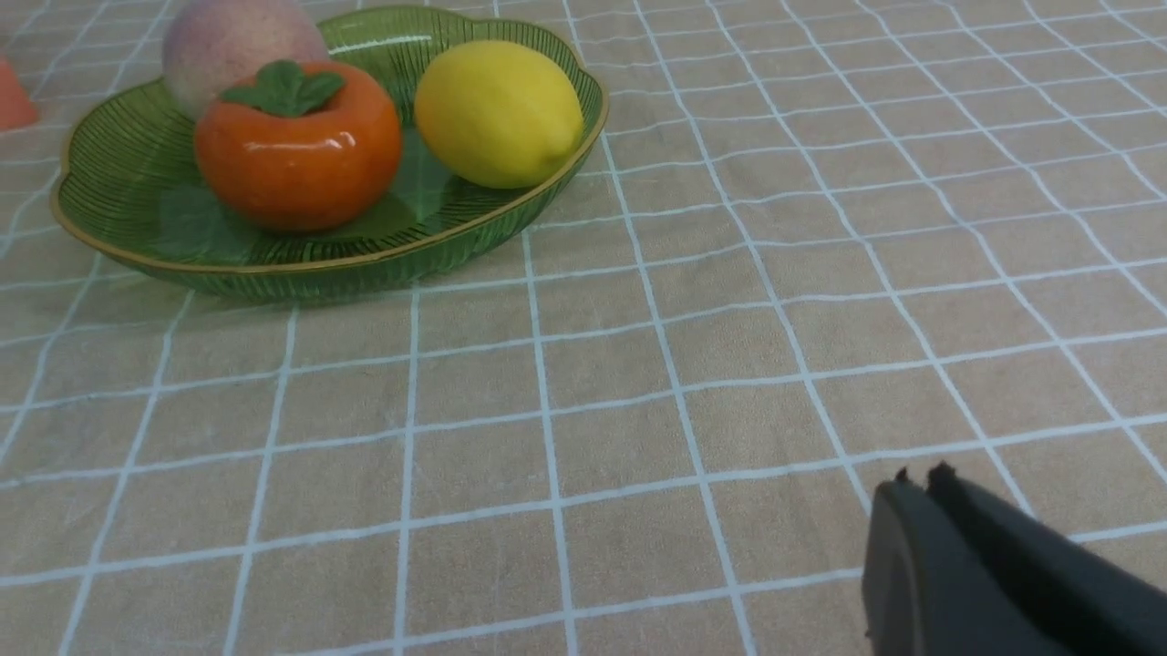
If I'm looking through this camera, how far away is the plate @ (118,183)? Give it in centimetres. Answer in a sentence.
In camera coordinates, the plate @ (118,183) has a depth of 38.6cm.
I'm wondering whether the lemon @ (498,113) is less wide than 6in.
Yes.
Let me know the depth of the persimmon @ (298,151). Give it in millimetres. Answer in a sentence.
From the lens, the persimmon @ (298,151) is about 336mm away.
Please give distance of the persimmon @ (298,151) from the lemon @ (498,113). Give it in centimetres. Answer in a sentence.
Taking depth into account, the persimmon @ (298,151) and the lemon @ (498,113) are 8.3cm apart.
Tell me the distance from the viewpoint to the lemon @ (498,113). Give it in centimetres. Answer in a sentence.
The lemon @ (498,113) has a depth from the camera of 35.2cm.
